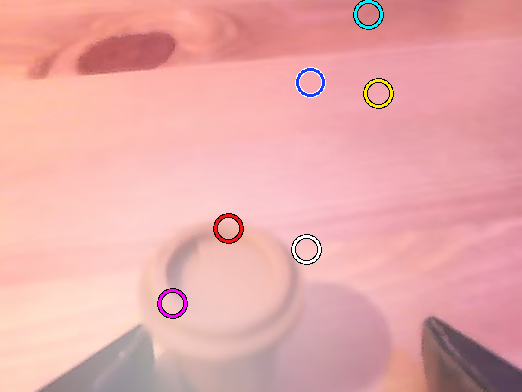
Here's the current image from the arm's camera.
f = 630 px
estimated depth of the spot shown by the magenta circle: 4.1 inches
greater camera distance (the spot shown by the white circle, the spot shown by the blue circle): the spot shown by the blue circle
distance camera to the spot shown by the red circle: 4.7 inches
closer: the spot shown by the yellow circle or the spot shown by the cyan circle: the spot shown by the yellow circle
